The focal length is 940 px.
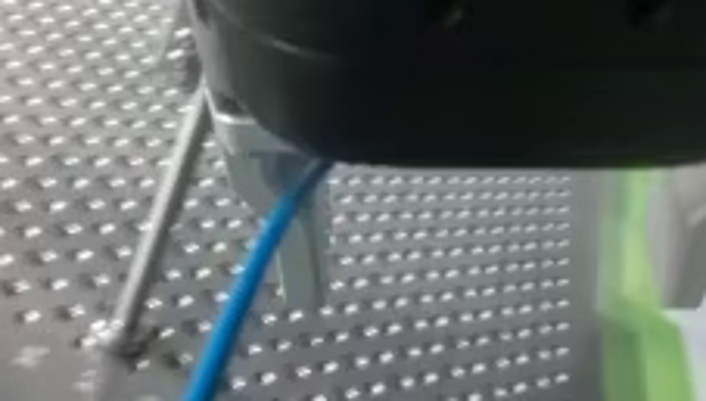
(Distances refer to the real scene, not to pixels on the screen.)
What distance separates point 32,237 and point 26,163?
50mm

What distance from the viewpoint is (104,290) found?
0.348 meters

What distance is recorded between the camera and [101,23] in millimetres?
508

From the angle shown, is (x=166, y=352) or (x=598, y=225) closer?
(x=166, y=352)

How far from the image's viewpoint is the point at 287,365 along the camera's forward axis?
13.91 inches

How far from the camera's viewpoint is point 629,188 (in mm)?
616

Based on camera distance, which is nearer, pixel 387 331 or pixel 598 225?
pixel 387 331

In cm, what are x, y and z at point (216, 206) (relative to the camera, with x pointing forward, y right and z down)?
(42.0, -6.0, 0.3)

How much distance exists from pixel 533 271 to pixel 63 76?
0.246 meters

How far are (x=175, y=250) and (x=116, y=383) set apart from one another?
79 mm

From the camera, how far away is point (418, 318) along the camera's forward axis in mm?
408

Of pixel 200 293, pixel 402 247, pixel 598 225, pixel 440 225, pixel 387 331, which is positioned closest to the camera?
pixel 200 293

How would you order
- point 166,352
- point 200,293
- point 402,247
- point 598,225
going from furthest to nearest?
point 598,225
point 402,247
point 200,293
point 166,352

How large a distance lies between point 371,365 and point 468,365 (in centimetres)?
4.8

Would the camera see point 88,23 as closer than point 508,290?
No

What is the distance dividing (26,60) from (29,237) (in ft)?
0.419

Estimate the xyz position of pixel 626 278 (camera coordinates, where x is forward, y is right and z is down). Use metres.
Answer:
(0.516, 0.152, 0.043)

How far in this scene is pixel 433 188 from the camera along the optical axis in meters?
0.508

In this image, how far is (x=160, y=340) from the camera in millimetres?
338

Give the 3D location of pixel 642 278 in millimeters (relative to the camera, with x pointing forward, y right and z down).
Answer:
(522, 163, 44)

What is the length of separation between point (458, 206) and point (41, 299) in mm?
239

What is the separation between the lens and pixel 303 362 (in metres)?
0.357

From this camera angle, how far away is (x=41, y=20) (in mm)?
487
